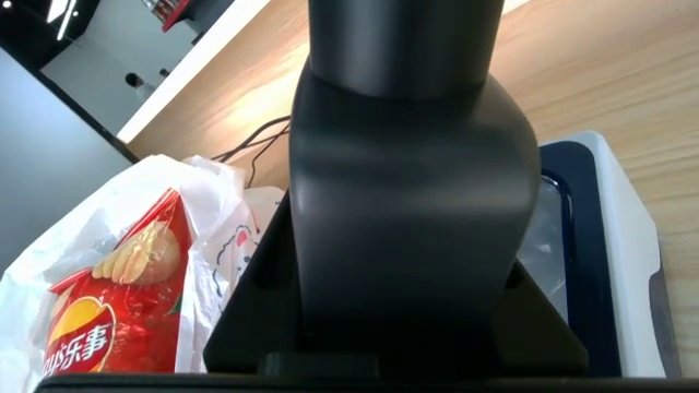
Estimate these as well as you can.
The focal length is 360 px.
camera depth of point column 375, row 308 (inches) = 2.7
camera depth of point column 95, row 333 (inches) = 9.3
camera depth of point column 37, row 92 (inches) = 19.1
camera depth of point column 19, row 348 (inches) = 11.8
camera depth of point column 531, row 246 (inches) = 5.4
